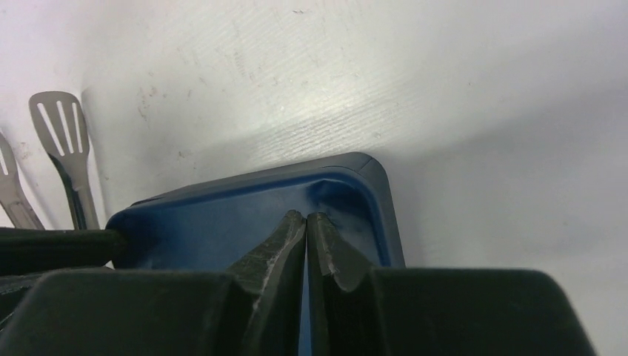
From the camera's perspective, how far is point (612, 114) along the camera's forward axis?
0.17 meters

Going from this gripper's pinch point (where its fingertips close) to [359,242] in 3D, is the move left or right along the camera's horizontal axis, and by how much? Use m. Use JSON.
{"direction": "right", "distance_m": 0.027}

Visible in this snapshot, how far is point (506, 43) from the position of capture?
17.7cm

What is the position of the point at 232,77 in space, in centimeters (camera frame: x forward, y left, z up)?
(23.6, 5.8, 7.4)

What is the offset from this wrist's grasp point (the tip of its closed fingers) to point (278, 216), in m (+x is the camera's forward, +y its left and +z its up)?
(0.022, 0.015, -0.003)

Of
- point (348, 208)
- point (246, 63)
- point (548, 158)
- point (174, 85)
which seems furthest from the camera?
point (174, 85)

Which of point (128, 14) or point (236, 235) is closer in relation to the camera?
point (236, 235)

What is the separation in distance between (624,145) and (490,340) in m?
0.21

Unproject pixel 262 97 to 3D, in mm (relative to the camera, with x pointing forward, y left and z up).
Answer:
(232, 35, 58)

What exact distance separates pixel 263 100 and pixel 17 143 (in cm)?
29.3

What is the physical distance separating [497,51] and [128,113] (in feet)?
0.92

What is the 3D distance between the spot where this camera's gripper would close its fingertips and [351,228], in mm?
28

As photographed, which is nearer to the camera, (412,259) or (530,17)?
(530,17)

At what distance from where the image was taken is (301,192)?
16.5 cm

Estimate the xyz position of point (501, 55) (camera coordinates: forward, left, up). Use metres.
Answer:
(0.178, -0.107, 0.069)

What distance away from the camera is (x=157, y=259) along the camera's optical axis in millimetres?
205

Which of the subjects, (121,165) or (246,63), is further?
(121,165)

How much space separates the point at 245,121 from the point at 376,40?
108 millimetres

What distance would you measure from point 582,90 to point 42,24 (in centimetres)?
41.7

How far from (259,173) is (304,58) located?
8.6 cm

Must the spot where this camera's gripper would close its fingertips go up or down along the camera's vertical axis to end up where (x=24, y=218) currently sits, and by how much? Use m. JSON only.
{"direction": "down", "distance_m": 0.024}

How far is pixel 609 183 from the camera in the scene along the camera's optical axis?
173 mm

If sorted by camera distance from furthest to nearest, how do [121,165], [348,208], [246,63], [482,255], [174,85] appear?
[121,165] → [174,85] → [246,63] → [482,255] → [348,208]

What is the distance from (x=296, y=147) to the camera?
0.23 meters

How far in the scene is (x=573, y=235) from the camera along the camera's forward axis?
0.18m

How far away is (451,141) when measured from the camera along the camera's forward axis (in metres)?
0.20

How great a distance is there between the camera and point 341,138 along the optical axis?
218mm
